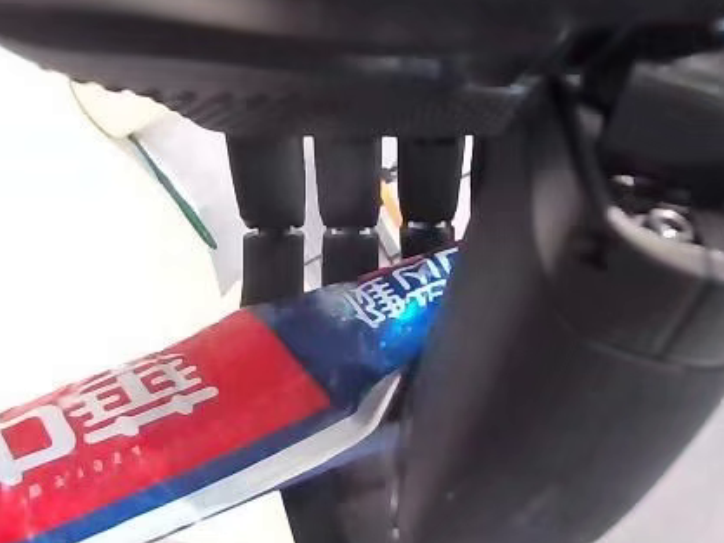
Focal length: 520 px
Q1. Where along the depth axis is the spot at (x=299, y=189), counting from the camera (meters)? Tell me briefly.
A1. Relative to the camera, the spot at (x=299, y=189) sits at a depth of 0.137 meters.

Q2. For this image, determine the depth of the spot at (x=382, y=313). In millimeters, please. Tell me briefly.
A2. The camera sees the spot at (x=382, y=313) at a depth of 106 millimeters.

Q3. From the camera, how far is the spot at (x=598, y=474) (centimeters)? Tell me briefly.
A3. The distance from the camera to the spot at (x=598, y=474) is 6.7 centimeters.

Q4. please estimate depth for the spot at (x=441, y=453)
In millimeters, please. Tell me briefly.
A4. From the lens, the spot at (x=441, y=453) is about 80 millimeters away.

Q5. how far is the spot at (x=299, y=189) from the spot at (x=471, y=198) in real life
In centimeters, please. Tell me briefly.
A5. A string stretched from the spot at (x=471, y=198) to the spot at (x=299, y=189) would measure 7.2 centimeters.

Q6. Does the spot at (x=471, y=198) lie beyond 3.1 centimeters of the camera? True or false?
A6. True

